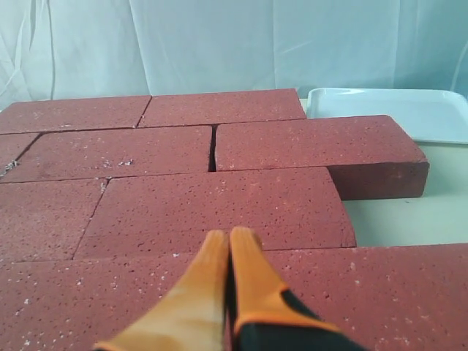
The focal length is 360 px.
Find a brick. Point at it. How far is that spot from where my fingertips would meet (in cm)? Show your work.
Where the fingertips would meet: at (231, 256), depth: about 12.0 cm
Brick: at (373, 160), depth: about 39.7 cm
Ahead = object depth - fingertip depth = 39.7 - 12.0 = 27.7 cm
Right of the fingertips: about 15.5 cm
Down from the fingertips: about -3.2 cm
Straight-line distance = sqrt(ahead^2 + right^2 + down^2) = sqrt(27.7^2 + 15.5^2 + (-3.2)^2) = 31.9 cm
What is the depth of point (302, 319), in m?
0.069
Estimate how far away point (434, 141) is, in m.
0.509
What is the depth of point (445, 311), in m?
0.241
